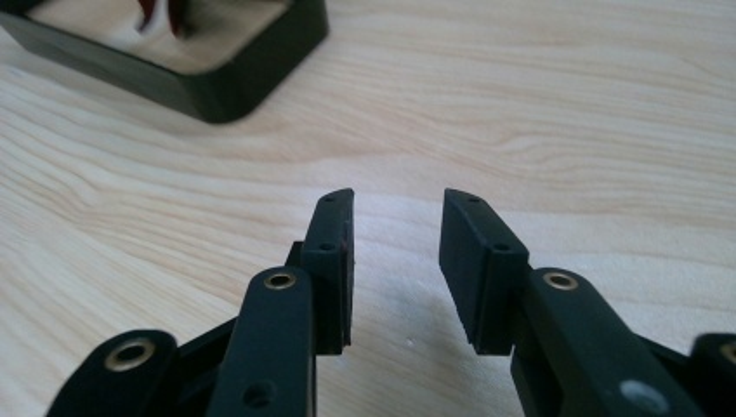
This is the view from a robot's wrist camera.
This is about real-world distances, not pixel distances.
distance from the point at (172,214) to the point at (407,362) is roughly 0.111 m
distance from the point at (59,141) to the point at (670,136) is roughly 0.281 m
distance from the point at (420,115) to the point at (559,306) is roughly 0.125 m
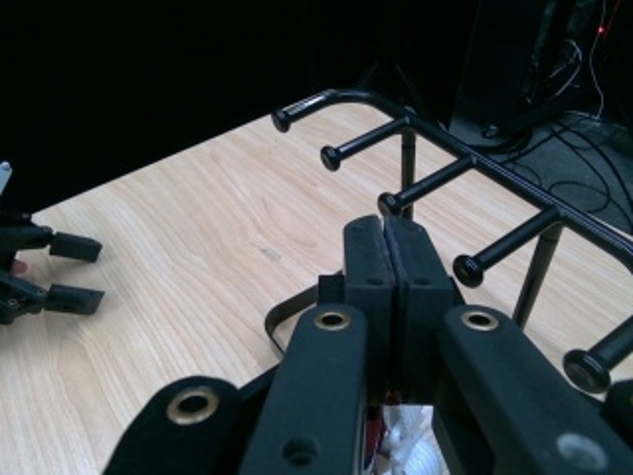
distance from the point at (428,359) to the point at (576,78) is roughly 1.905 m
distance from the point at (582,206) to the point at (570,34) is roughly 0.673 m
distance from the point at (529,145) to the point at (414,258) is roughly 1.745 m
